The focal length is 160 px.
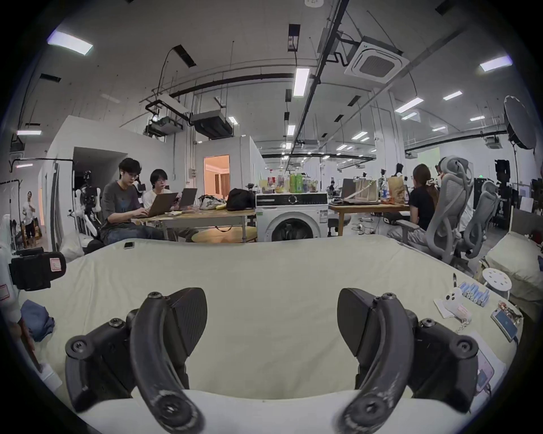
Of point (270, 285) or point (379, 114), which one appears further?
point (379, 114)

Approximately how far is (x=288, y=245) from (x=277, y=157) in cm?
760.5

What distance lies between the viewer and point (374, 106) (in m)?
4.665

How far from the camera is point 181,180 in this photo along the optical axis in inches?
210.25

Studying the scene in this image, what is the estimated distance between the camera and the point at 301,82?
283.5 cm

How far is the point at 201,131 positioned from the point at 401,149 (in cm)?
757.6

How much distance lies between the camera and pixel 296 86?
3.028m

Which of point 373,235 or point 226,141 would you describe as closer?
point 373,235

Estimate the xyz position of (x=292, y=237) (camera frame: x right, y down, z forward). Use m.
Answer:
(0.175, 0.173, 1.333)

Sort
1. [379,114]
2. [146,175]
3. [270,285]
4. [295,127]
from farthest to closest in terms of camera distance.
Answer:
[295,127], [379,114], [146,175], [270,285]

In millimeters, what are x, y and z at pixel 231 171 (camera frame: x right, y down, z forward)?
(-1552, -1805, 6008)

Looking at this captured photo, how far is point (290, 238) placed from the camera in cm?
133.3

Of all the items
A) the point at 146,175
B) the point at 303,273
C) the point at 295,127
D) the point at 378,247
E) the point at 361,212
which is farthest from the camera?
the point at 295,127

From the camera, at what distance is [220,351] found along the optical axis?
9.31 inches

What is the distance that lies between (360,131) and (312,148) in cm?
265.7

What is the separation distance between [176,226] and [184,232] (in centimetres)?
37.5

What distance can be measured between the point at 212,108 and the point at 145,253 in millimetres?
7181

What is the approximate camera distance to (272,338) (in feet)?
0.904

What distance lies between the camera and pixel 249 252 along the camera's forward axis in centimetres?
80.7

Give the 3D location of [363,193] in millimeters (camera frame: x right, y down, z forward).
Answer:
(799, -204, 1241)

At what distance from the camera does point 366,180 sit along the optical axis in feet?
4.079

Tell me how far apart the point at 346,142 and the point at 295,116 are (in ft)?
9.705

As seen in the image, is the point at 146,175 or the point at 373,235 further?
the point at 146,175
